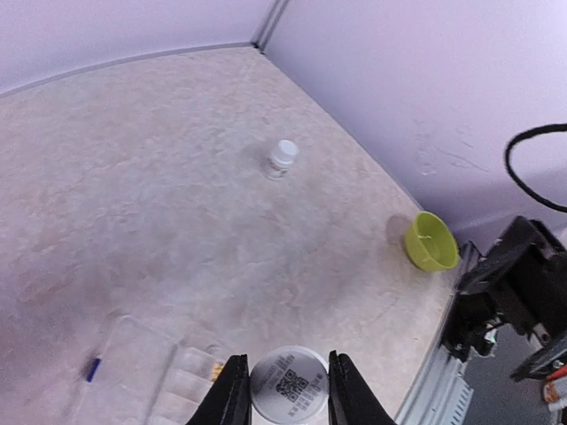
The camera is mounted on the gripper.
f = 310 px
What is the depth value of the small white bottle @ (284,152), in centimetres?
42.8
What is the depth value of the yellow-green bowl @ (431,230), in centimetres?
53.7
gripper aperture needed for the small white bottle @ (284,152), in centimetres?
3.3
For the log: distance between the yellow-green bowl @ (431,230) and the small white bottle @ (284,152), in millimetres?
316
